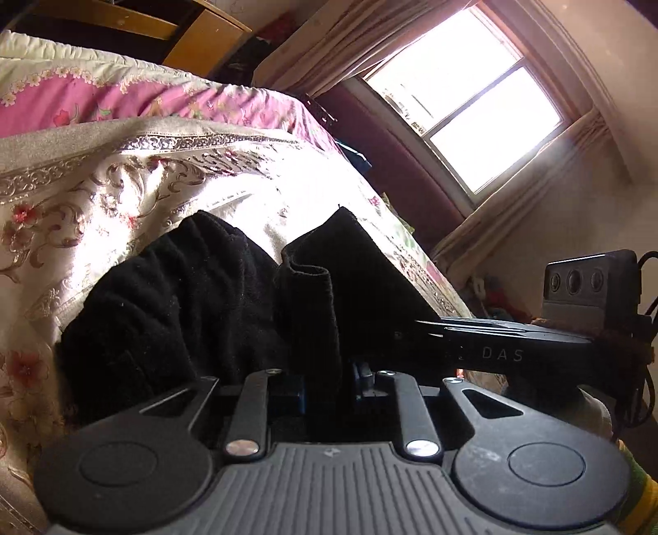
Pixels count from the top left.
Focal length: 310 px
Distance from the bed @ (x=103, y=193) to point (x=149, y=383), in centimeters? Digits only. 17.8
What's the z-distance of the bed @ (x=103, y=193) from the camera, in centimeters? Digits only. 19.9
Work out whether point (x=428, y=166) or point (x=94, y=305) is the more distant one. point (x=428, y=166)
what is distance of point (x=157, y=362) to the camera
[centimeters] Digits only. 13.8
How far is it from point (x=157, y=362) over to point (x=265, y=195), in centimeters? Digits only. 33.5
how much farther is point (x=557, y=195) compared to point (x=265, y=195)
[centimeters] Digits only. 148.9
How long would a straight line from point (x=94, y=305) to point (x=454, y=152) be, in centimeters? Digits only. 261.7
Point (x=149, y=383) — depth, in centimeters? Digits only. 13.0
